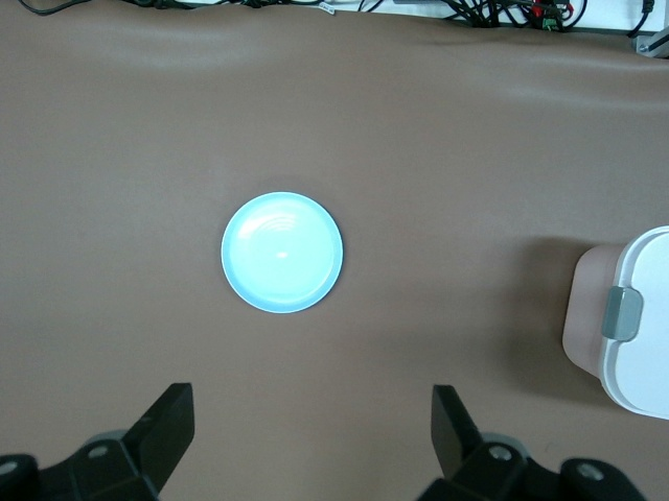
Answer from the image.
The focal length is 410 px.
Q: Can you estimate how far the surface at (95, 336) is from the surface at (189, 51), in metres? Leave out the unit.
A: 0.475
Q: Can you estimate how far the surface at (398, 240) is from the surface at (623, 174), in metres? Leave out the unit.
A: 0.377
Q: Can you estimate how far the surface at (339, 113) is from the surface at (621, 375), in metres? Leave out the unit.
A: 0.527
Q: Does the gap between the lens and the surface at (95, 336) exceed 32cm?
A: Yep
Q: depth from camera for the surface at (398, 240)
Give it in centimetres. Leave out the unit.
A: 64.1
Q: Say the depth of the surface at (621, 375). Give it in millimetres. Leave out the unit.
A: 493
